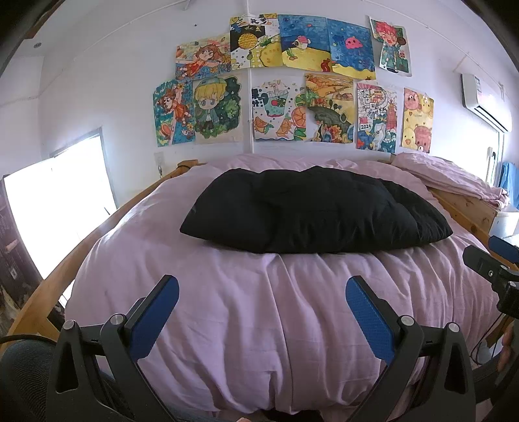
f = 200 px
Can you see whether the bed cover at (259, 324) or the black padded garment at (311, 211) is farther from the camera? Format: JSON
{"value": "black padded garment"}
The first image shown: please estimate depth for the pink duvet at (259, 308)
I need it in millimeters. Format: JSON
{"value_mm": 237}
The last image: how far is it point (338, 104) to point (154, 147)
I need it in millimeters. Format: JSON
{"value_mm": 1030}
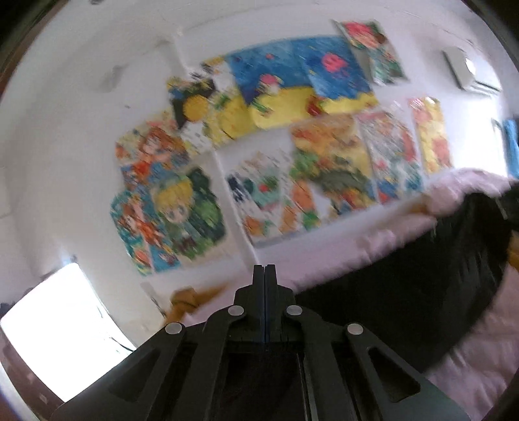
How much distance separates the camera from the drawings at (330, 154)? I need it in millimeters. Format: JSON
{"value_mm": 651}
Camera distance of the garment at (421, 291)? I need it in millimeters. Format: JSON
{"value_mm": 350}
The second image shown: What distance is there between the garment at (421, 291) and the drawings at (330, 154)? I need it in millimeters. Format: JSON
{"value_mm": 539}
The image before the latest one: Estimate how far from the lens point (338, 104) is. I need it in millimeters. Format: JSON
{"value_mm": 824}
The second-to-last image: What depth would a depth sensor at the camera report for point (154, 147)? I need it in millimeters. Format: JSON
{"value_mm": 983}
